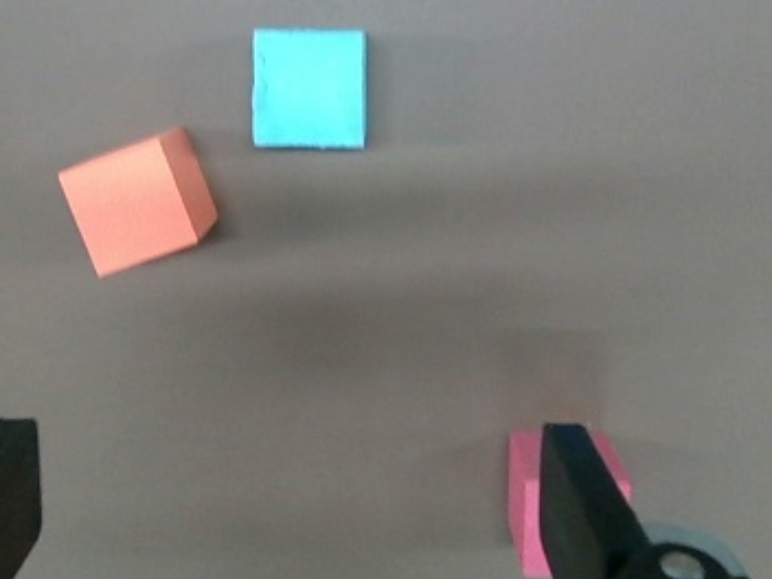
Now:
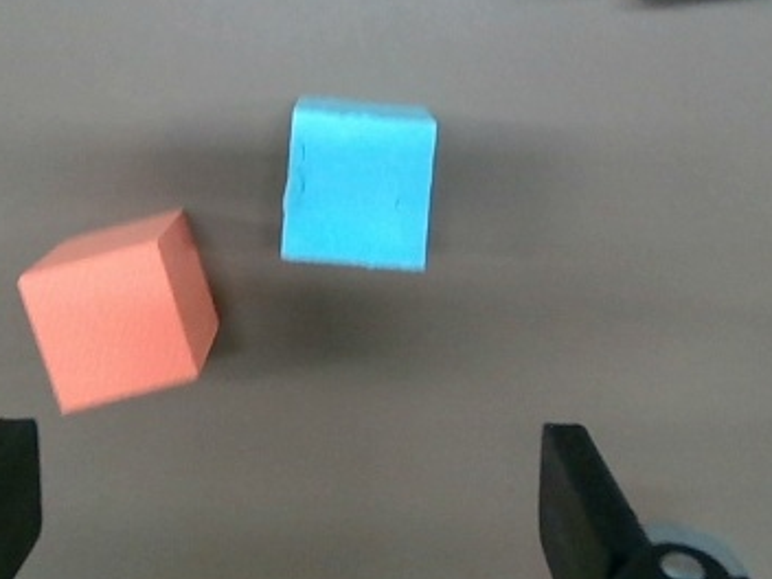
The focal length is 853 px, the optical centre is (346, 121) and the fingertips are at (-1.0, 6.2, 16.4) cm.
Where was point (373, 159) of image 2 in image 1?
[318, 65]
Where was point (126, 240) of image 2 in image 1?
[137, 142]
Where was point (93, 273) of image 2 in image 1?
[113, 166]
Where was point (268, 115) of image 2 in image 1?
[243, 46]
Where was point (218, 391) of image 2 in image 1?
[220, 265]
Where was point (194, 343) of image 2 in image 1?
[194, 217]
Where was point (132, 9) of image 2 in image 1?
out of view
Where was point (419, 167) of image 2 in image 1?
[353, 69]
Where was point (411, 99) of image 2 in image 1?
[352, 24]
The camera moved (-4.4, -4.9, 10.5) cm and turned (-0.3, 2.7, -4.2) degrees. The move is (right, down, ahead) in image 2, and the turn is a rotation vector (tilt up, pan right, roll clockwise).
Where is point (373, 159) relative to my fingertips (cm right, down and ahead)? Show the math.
Same point in image 1: (318, 65)
Lens distortion: small
With the camera's turn undone = (318, 65) rotated by (0.3, -2.7, 4.2) degrees = (282, 57)
Shift in y = 57 - 159 = -102 px
Pixels from centre = 57 - 121 = -64 px
Depth = (focal length * move down - pixels from centre * move ahead) / shift = (853 * (-4.9) - (-64) * 10.5) / (-102) = (-4179.7 - (-672)) / (-102) = -3507.7 / (-102) = 34.4 cm
Right of the camera = (x - centre x) * depth / focal length = (373 - 346) * 34.4 / 853 = 1.1 cm
Down from the camera = (y - centre y) * depth / focal length = (159 - 121) * 34.4 / 853 = 1.5 cm
Offset = (right, down, depth) - fingertips = (1.1, 1.5, 34.4) - (-1.0, 6.2, 16.4) = (2.1, -4.7, 18.0) cm
Is that point where the fingertips would close? no
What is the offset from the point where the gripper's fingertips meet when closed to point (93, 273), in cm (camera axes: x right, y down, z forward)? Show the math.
Same point in image 1: (113, 166)
Lens distortion: small
With the camera's turn undone = (113, 166) rotated by (0.3, -2.7, 4.2) degrees = (67, 143)
Shift in y = 143 - 273 = -130 px
Pixels from centre = 143 - 121 = 22 px
Depth = (focal length * move down - pixels from centre * move ahead) / shift = (853 * (-4.9) - 22 * 10.5) / (-130) = (-4179.7 - 231) / (-130) = -4410.7 / (-130) = 33.9 cm
Right of the camera = (x - centre x) * depth / focal length = (93 - 346) * 33.9 / 853 = -10.1 cm
Down from the camera = (y - centre y) * depth / focal length = (273 - 121) * 33.9 / 853 = 6.0 cm
Offset = (right, down, depth) - fingertips = (-10.1, 6.0, 33.9) - (-1.0, 6.2, 16.4) = (-9.1, -0.2, 17.5) cm
Is that point where the fingertips would close? no
